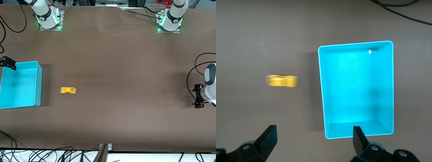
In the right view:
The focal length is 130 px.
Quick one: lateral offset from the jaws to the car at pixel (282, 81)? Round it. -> 15 cm left
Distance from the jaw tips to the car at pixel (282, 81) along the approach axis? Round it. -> approximately 35 cm
